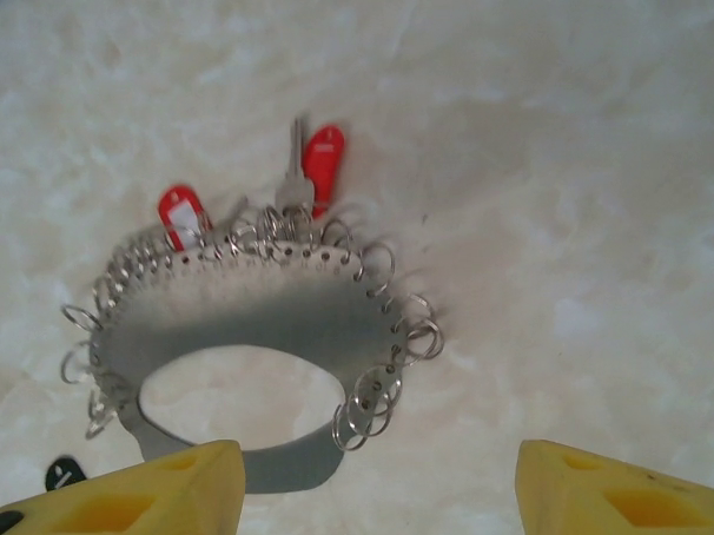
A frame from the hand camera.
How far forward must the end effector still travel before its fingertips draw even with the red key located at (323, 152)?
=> In the gripper's forward direction, the gap from the tips to the red key located at (323, 152) measures 16.2 cm.
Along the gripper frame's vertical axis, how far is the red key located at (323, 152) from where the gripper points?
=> The TCP, moving up or down in the tool frame to center on the red key located at (323, 152), needs to go 3.4 cm up.
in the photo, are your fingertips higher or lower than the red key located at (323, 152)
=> The fingertips are lower in the photo.
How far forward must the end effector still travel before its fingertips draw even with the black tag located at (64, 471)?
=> In the gripper's forward direction, the gap from the tips to the black tag located at (64, 471) measures 11.1 cm.
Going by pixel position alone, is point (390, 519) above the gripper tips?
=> No.
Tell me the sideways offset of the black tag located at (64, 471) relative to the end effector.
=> To be in line with the black tag located at (64, 471), the fingertips should slide 16.9 cm to the left.
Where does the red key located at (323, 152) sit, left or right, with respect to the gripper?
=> To bring the tool in line with the red key located at (323, 152), nudge it left.
